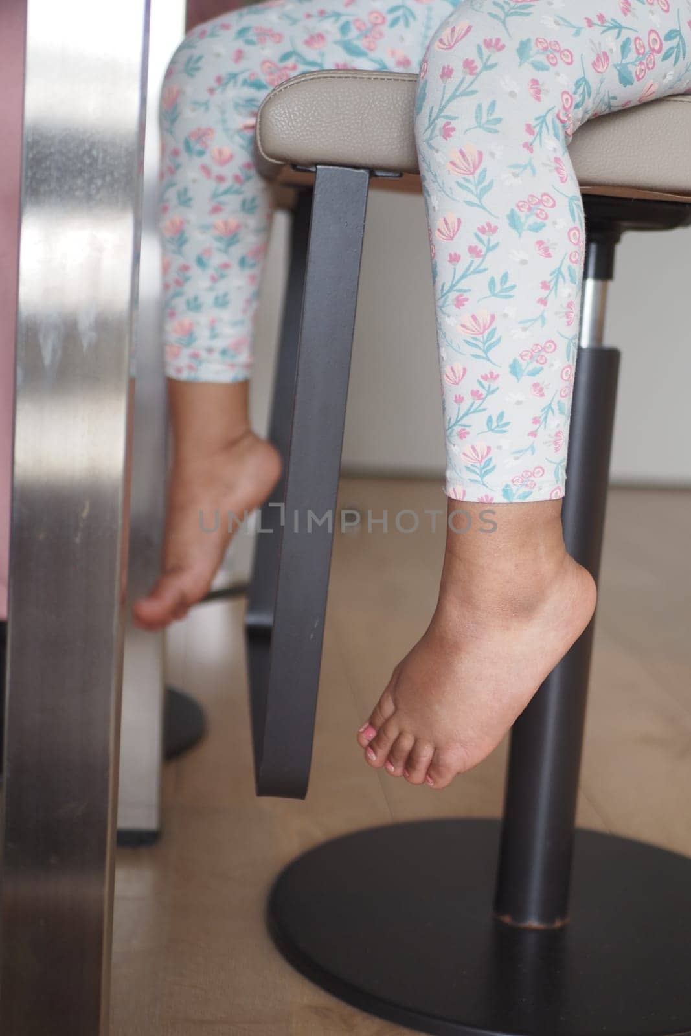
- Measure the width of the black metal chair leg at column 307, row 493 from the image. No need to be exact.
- about 4 centimetres
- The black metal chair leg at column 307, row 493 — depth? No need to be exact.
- about 100 centimetres
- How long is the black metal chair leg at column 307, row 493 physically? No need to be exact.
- about 36 centimetres
